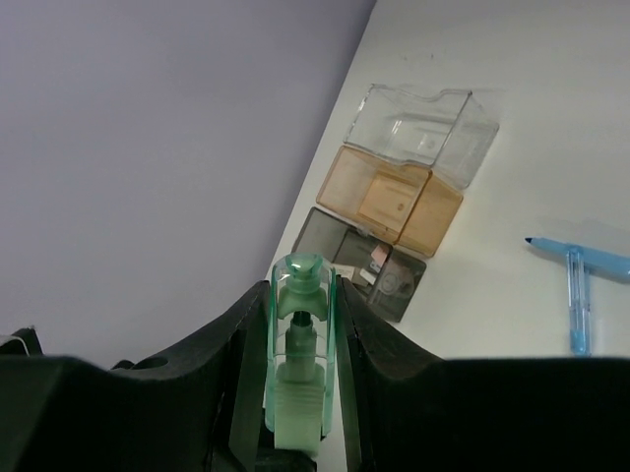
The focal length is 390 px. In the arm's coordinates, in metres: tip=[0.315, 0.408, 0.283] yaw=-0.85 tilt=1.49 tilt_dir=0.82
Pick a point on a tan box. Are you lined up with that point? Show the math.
Tan box: pixel (399, 198)
Where the gripper would land if it went straight down: (569, 380)
Gap right in the picture ≈ -0.113 m
Gap up in the picture ≈ 0.234 m
Picture right, in the arm's axes = (cos(yaw), sin(yaw)) = (cos(-0.85), sin(-0.85)) = (0.660, -0.751)
Picture up, in the arm's axes = (-sin(yaw), cos(yaw)) = (0.751, 0.660)
Move = gap right · picture right + gap up · picture up = -0.113 · (0.660, -0.751) + 0.234 · (0.751, 0.660) = (0.101, 0.239) m
Goal = tip + move = (0.315, 0.408) + (0.101, 0.239) = (0.416, 0.647) m
Length of the move = √(0.101² + 0.239²) = 0.259 m
Lined up (within 0.02 m)? 0.259 ≥ 0.02, so no
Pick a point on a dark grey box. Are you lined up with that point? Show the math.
Dark grey box: pixel (368, 261)
Where the gripper would land if it went straight down: (569, 380)
Gap right in the picture ≈ -0.173 m
Gap up in the picture ≈ 0.173 m
Picture right, in the arm's axes = (cos(yaw), sin(yaw)) = (cos(-0.85), sin(-0.85)) = (0.660, -0.751)
Picture up, in the arm's axes = (-sin(yaw), cos(yaw)) = (0.751, 0.660)
Move = gap right · picture right + gap up · picture up = -0.173 · (0.660, -0.751) + 0.173 · (0.751, 0.660) = (0.016, 0.244) m
Goal = tip + move = (0.315, 0.408) + (0.016, 0.244) = (0.331, 0.652) m
Length of the move = √(0.016² + 0.244²) = 0.245 m
Lined up (within 0.02 m)? 0.245 ≥ 0.02, so no
